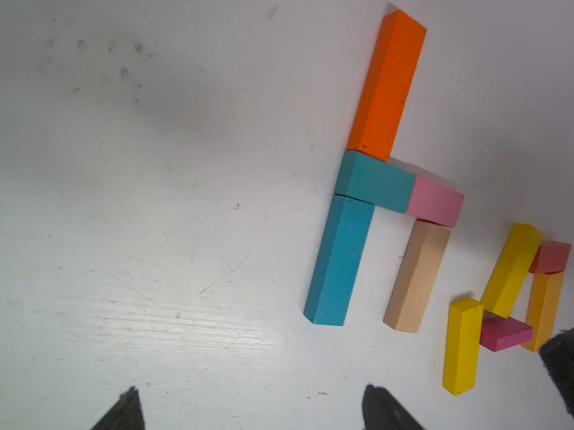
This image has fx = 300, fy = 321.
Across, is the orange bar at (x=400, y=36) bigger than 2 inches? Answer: no
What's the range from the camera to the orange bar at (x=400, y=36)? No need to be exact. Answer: 8 inches
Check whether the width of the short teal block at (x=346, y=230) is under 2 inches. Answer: yes
